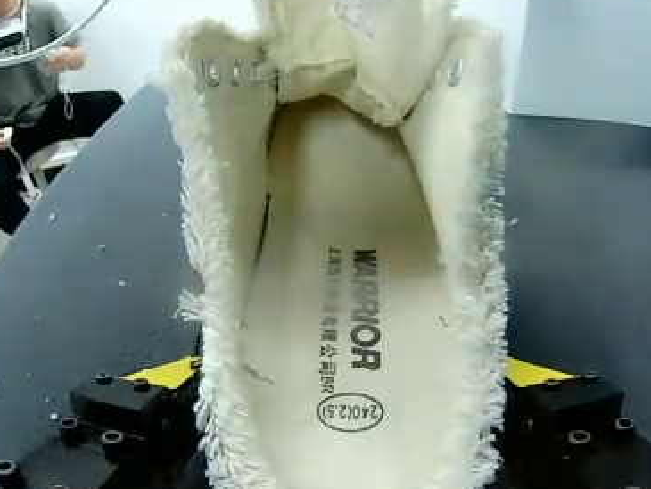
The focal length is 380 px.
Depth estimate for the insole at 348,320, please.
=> 118 millimetres
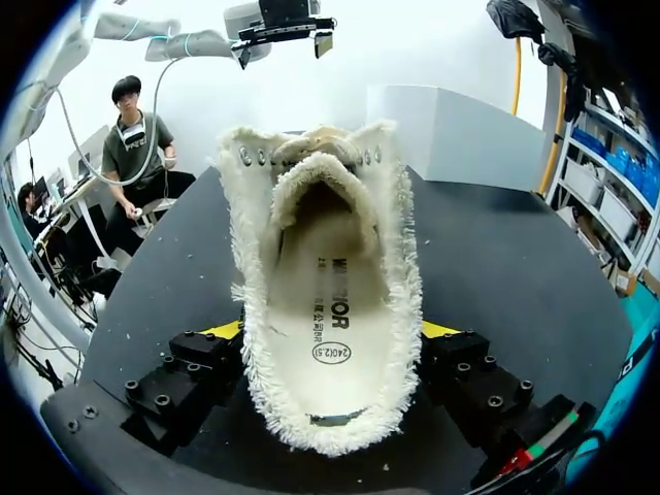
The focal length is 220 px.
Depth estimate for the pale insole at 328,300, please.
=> 115 millimetres
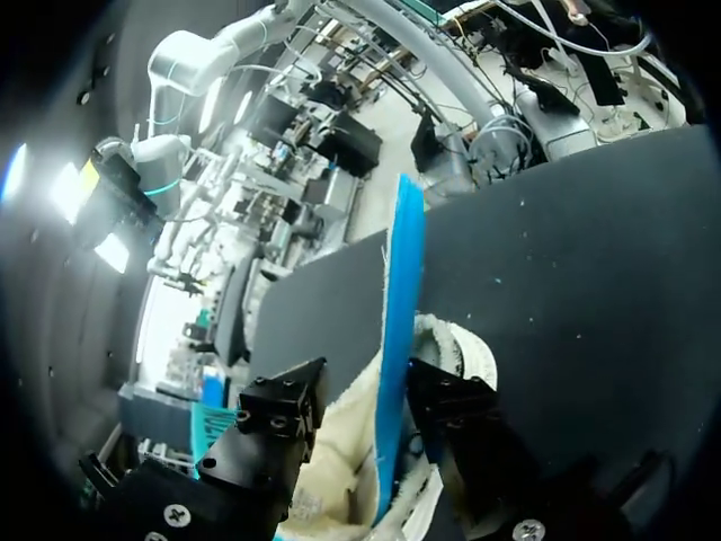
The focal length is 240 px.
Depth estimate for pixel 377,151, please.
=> 2076 millimetres
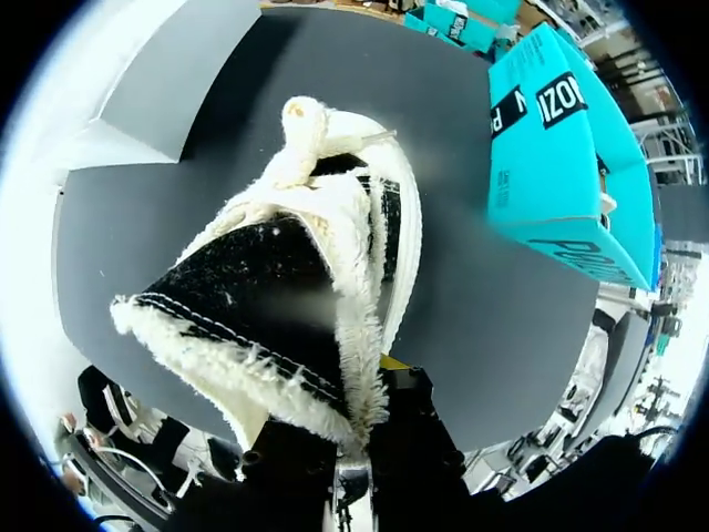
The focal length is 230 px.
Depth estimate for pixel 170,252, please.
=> 209 millimetres
